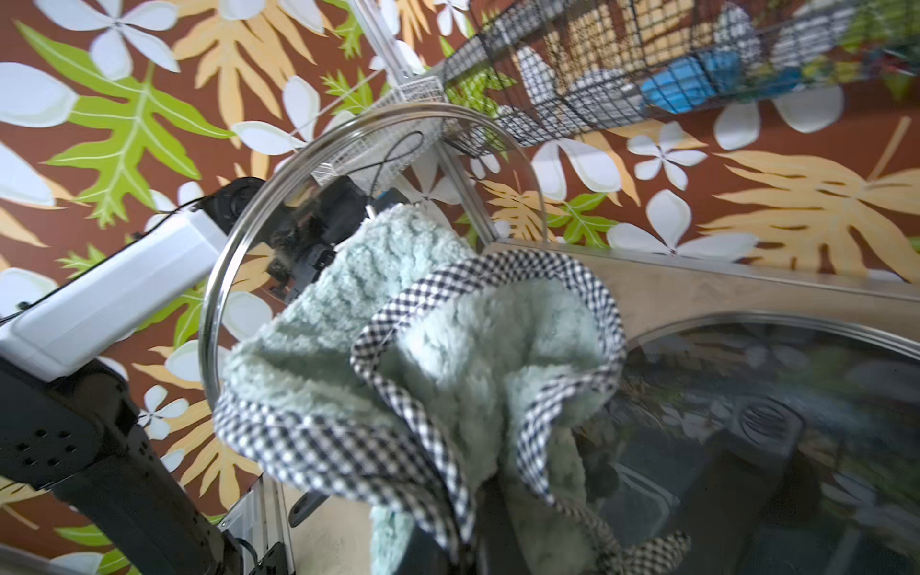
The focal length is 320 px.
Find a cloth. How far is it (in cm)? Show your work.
Position in the image: (419, 380)
Endpoints: (224, 390), (614, 390)
Span in the image = 614 - 224 = 390 px
Real span ~ 9.5 cm
Depth = focal length * real span / span in the image = 320 * 9.5 / 390 = 7.8 cm
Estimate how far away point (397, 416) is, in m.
0.077
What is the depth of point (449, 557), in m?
0.062
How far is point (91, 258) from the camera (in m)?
0.499
